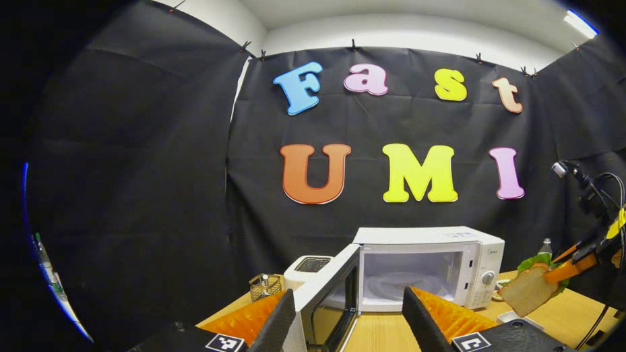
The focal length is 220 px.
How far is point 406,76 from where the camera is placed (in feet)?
3.050

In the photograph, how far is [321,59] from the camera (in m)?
1.041

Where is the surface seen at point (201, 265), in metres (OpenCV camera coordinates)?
(-0.485, 0.393, 0.746)

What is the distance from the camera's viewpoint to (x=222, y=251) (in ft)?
2.776

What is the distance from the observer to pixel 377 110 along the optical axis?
0.941 meters

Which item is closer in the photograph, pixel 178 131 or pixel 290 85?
pixel 178 131

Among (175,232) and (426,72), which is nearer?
(175,232)

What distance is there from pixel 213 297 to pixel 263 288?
47.6 centimetres

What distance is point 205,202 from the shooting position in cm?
82.6

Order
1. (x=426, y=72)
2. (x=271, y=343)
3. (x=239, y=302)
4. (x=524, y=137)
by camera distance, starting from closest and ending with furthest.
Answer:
1. (x=271, y=343)
2. (x=239, y=302)
3. (x=524, y=137)
4. (x=426, y=72)

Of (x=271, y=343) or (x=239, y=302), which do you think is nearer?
(x=271, y=343)

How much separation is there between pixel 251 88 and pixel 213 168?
0.507 m

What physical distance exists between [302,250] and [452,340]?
0.856m

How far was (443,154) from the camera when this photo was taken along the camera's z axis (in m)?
0.832

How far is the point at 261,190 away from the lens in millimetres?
919

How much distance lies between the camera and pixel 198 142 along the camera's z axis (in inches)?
32.30

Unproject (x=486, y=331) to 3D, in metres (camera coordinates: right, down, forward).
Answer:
(0.071, 0.076, 0.046)

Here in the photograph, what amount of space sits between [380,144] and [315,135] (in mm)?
291

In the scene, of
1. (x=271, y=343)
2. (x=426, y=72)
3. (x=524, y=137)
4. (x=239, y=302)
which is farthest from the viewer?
(x=426, y=72)

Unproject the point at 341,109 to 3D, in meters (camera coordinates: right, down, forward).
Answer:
(0.122, -0.359, 0.974)

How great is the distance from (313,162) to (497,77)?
117.7 cm

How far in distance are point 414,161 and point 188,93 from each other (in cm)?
105.4

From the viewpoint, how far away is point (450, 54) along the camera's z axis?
0.879 m
